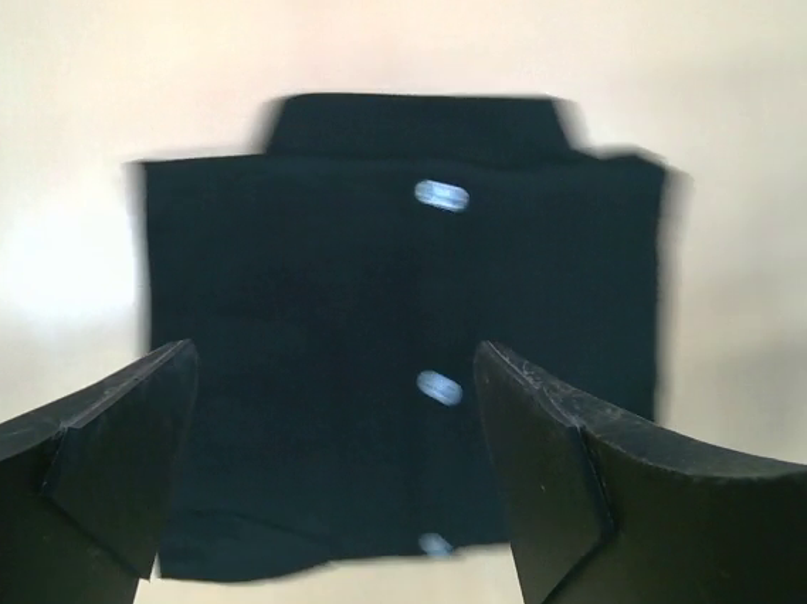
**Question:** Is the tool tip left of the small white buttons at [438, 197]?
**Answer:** yes

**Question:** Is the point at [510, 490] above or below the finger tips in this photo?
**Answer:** below

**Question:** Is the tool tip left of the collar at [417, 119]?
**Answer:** yes

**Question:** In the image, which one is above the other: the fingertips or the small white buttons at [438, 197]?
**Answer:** the small white buttons at [438, 197]

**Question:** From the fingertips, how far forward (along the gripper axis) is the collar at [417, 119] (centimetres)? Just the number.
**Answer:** 17.9

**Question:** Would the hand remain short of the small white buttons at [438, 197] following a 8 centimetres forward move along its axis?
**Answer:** yes

